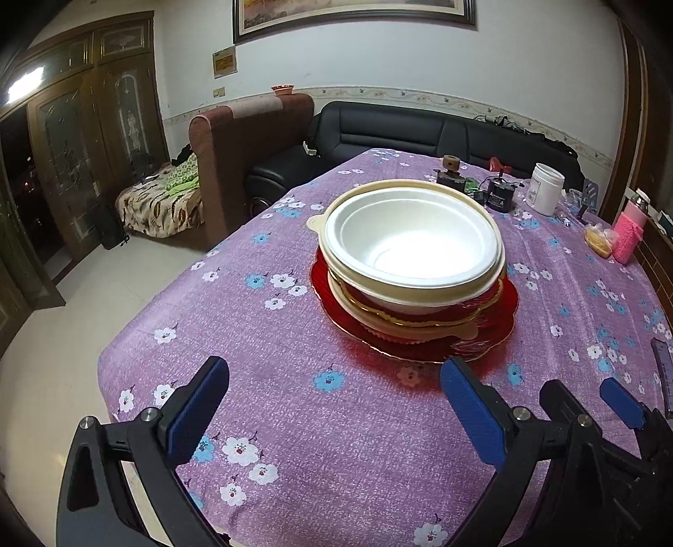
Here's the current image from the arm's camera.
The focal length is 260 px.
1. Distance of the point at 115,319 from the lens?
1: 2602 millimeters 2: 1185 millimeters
2
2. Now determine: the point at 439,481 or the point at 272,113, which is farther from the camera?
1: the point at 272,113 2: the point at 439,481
1
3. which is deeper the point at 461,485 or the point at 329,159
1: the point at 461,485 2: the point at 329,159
2
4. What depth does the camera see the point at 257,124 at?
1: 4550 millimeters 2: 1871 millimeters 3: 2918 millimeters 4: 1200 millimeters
4
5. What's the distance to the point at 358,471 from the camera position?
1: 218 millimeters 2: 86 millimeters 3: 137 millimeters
3
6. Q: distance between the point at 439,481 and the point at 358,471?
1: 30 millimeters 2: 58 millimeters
2
